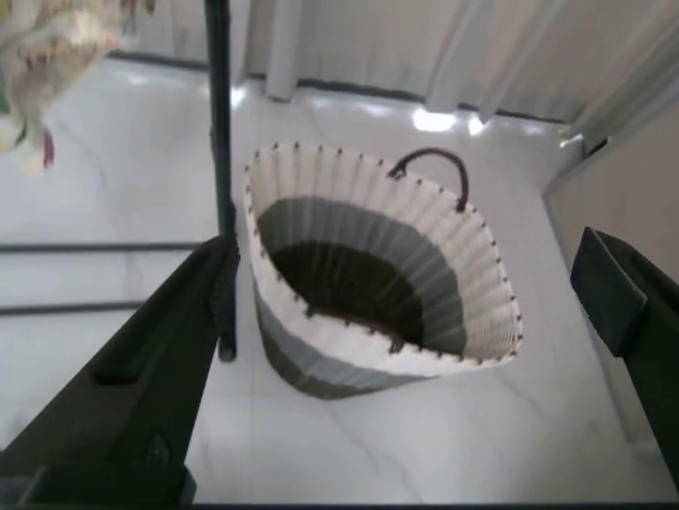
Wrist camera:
Judge whether the point at (579, 398) lies more than 2 metres away from the camera. Write 1 for yes and 0 for no.
Answer: 0
which one closer to camera, the point at (637, 166) or the point at (535, 225)?
Answer: That would be the point at (637, 166).
Which is nearer to us in this shot, the point at (604, 63) or the point at (542, 432)?
Answer: That's the point at (542, 432).
Which of the point at (607, 122) and the point at (552, 318) is at the greater distance from the camera?
Answer: The point at (607, 122) sits farther back.
how far the point at (542, 432) from the point at (552, 318)
Answer: Best guess: 0.33 metres.
